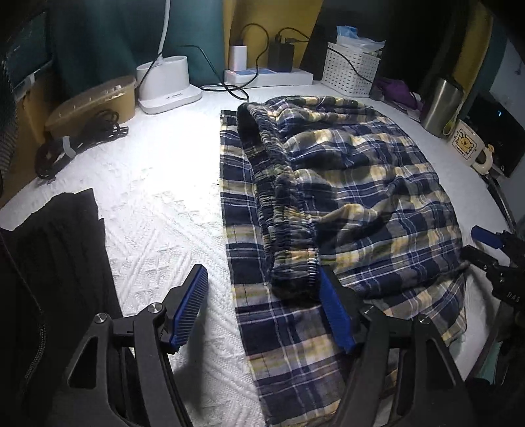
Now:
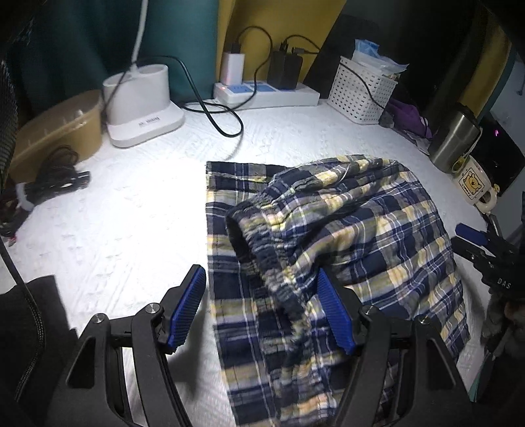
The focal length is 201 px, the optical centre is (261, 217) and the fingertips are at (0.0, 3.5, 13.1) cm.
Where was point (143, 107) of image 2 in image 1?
[169, 86]
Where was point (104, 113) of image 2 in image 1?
[137, 90]
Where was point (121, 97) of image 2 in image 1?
[151, 78]
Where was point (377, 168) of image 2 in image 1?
[353, 107]
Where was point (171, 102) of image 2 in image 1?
[190, 84]
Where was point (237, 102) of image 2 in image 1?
[243, 82]
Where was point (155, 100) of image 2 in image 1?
[178, 80]
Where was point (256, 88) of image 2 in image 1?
[258, 71]
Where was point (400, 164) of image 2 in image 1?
[377, 111]
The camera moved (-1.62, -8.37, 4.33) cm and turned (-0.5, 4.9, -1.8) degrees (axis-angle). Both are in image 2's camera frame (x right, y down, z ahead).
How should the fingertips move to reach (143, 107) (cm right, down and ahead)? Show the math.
Same point in image 1: (169, 86)
Lens distortion: too large to triangulate
Depth by eye ~ 19.8 cm
Right of the camera ~ -15.3 cm
Down from the camera ~ -14.2 cm
Offset = (right, down, depth) - fingertips = (-15.3, -14.2, 19.8) - (0.0, 3.5, 13.1) = (-15.3, -17.7, 6.7) cm
Would closing now pinch that exact spot? no
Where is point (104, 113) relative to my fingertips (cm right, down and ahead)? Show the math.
Same point in image 1: (137, 90)
Lens distortion: too large to triangulate
Depth by eye ~ 17.2 cm
Right of the camera ~ -20.3 cm
Down from the camera ~ -13.4 cm
Offset = (right, down, depth) - fingertips = (-20.3, -13.4, 17.2) - (0.0, 3.5, 13.1) = (-20.3, -16.9, 4.1) cm
Would closing now pinch that exact spot? no
